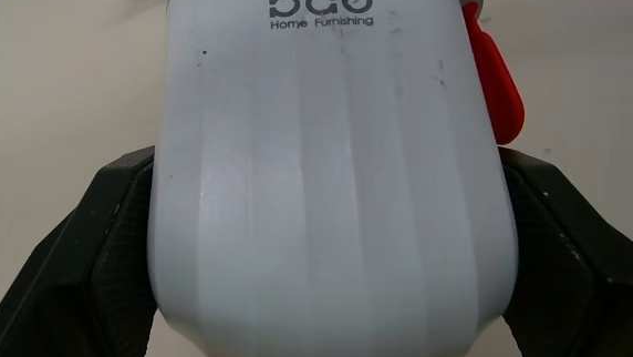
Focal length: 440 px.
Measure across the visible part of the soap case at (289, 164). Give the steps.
Real size ≈ 5.8 cm
Endpoints: (154, 172), (498, 154)
Apparent size = √((498 - 154)² + (172 - 154)²) = 344 px
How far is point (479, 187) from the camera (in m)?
0.07
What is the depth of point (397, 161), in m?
0.07
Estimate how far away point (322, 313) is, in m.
0.06
